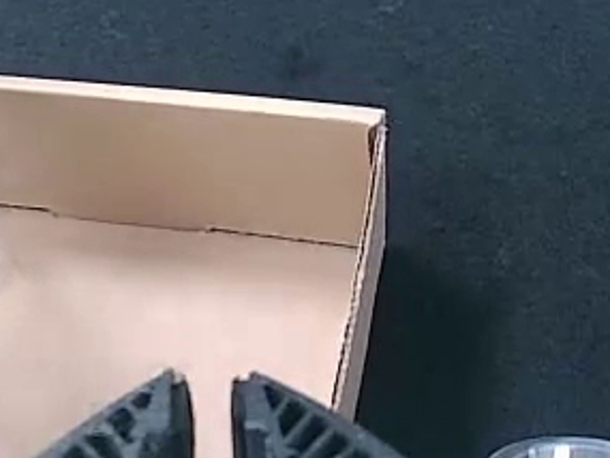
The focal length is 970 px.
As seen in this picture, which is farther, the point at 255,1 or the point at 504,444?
the point at 255,1

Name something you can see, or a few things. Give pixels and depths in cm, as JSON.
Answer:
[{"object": "box floor", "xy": [195, 319], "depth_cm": 26.6}]

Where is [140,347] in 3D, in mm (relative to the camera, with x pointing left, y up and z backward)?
(45, -32, -262)

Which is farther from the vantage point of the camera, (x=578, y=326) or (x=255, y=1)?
(x=255, y=1)

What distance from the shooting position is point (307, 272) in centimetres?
27.2

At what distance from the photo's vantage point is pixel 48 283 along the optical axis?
10.87 inches

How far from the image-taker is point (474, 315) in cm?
25.3

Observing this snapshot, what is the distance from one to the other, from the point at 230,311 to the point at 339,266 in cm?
3.3

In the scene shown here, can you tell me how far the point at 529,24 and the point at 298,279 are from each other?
0.116m

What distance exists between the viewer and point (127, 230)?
0.288 meters

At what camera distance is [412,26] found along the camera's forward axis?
1.041 ft

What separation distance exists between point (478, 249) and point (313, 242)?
4.6 centimetres

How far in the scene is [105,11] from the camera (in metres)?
0.332

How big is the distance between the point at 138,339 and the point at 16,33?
0.421 feet

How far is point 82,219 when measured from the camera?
0.291 metres

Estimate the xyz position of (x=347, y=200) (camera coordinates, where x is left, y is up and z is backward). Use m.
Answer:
(-0.011, 0.008, -0.260)

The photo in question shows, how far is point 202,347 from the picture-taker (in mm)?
261
